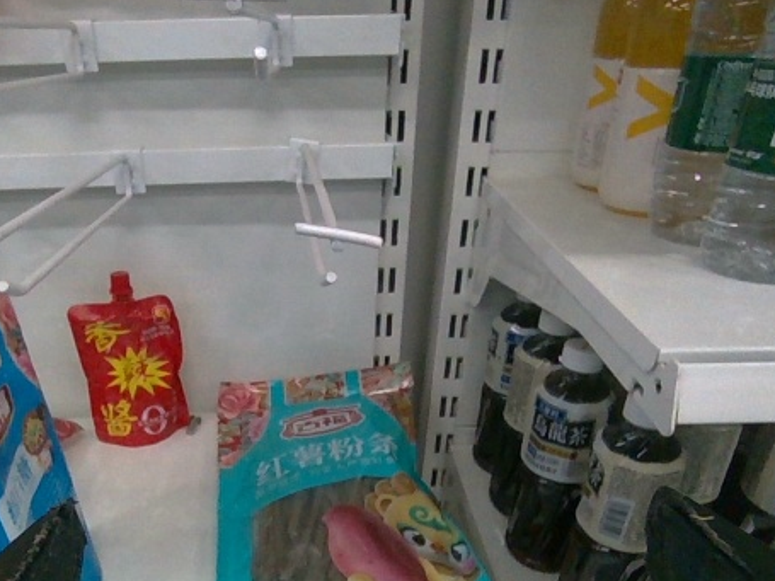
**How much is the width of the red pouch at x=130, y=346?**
~9.3 centimeters.

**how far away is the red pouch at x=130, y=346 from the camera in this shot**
~63.5 centimeters.

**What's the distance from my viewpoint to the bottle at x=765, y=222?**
~38.1 centimeters.

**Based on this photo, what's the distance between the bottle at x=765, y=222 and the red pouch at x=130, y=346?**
~49.1 centimeters.

